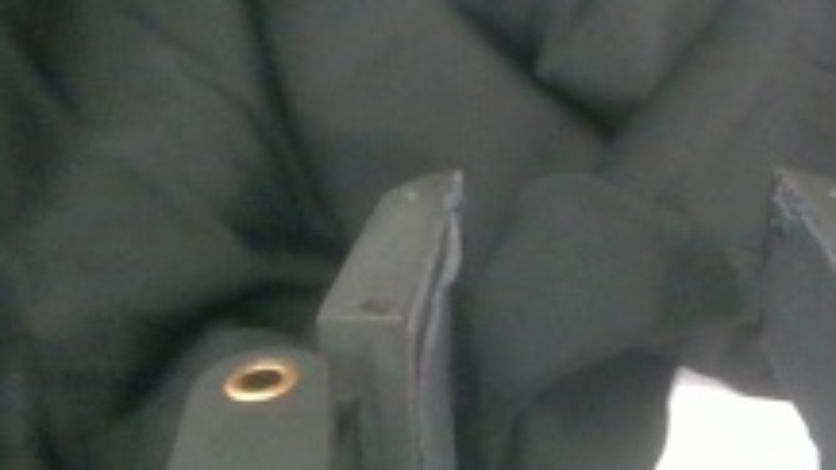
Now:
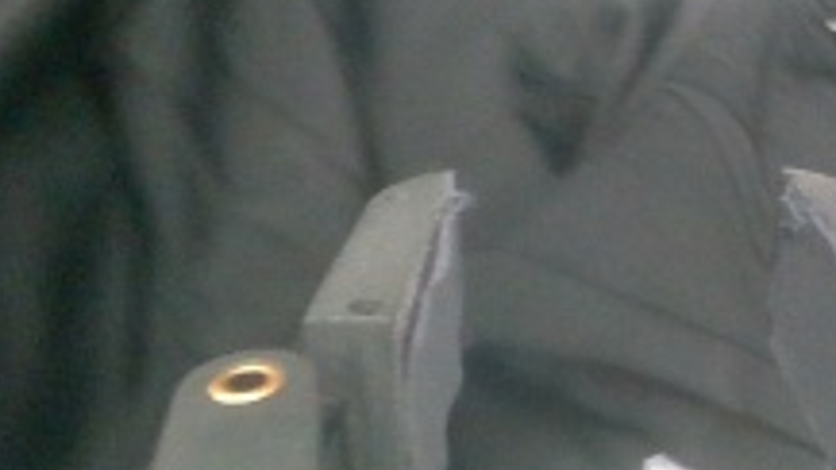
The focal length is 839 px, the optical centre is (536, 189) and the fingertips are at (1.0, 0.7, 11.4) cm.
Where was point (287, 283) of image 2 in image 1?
[155, 232]
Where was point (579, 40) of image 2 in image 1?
out of view
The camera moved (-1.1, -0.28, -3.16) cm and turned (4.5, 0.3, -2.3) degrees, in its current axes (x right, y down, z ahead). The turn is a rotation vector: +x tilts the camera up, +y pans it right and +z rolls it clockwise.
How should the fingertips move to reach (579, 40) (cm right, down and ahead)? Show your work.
Match in image 1: out of view, so can't triangulate
Depth ≈ 21.9 cm
Right of the camera = (x − centre x) × depth / focal length = (579 − 536) × 21.9 / 839 = 1.1 cm
Down from the camera = (y − centre y) × depth / focal length = (40 − 189) × 21.9 / 839 = -3.9 cm
Offset = (right, down, depth) − fingertips = (1.1, -3.9, 21.9) − (1.0, 0.7, 11.4) = (0.1, -4.6, 10.5) cm
Between the fingers? no
